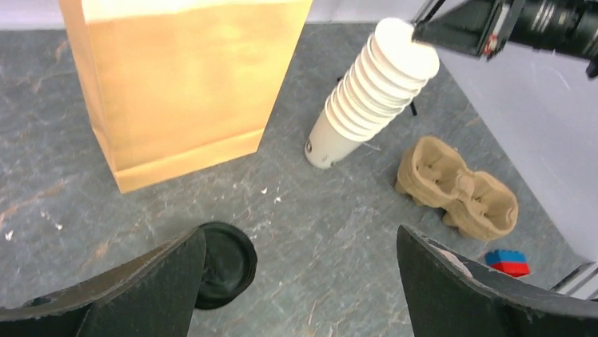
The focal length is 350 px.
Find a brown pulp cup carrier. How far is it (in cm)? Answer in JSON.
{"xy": [456, 189], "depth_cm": 57.4}
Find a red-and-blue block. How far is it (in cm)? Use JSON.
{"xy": [504, 260], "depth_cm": 60.5}
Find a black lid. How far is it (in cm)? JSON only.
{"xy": [229, 274], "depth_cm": 40.6}
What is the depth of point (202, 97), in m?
0.371
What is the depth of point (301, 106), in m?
0.640
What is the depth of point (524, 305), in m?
0.067
